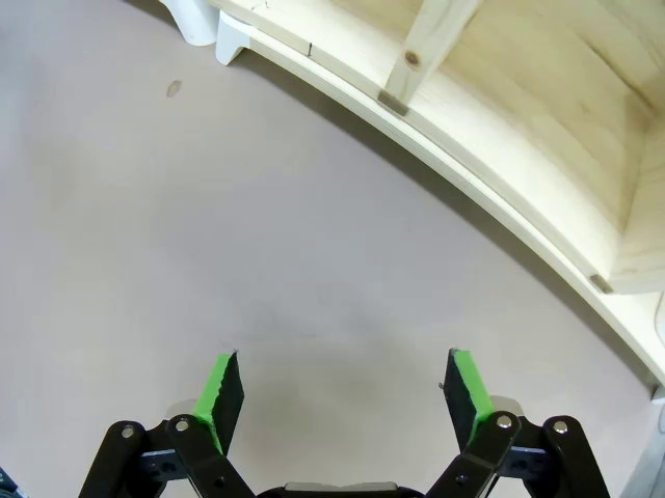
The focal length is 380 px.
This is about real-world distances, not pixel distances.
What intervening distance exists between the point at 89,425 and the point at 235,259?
170mm

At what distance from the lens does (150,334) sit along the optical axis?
0.770 ft

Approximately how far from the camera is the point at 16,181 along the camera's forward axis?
0.767 ft

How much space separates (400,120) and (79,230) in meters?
0.242

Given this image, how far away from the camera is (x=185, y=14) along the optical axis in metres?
0.239

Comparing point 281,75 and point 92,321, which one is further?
point 281,75

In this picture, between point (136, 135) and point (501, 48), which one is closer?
point (501, 48)

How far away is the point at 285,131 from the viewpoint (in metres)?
0.269

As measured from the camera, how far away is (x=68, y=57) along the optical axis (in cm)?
25.5

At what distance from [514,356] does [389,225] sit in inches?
5.67

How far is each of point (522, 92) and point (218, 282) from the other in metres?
0.250

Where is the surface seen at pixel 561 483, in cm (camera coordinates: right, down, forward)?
(5.8, 5.8, 7.0)

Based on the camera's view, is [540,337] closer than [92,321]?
No

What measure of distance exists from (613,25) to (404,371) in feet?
1.065

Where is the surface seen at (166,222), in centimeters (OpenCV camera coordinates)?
(-11.7, -2.5, 24.8)

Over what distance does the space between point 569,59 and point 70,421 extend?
19.26 inches

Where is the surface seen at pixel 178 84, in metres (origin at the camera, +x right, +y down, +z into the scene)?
(-0.125, -0.140, 0.264)

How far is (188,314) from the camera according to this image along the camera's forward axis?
0.790ft

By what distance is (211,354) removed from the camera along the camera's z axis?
23.9 cm

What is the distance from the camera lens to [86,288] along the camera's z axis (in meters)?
0.232

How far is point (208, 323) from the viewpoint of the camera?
24.2 cm
